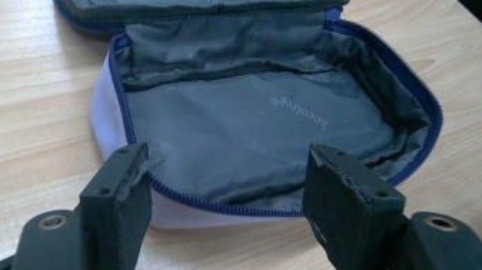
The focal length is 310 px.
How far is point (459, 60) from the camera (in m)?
0.34
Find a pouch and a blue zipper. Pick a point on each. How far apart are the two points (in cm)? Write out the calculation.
Pouch: pixel (241, 80), depth ≈ 21.9 cm
Blue zipper: pixel (346, 27), depth ≈ 23.8 cm
Offset in the image plane ≈ 9.6 cm
Depth offset = 23.8 − 21.9 = 1.9 cm
Straight-line distance = √(offset in the image plane² + depth offset²) = √(9.6² + 1.9²) = 9.8 cm
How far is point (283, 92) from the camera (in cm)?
22.6
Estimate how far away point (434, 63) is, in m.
0.32
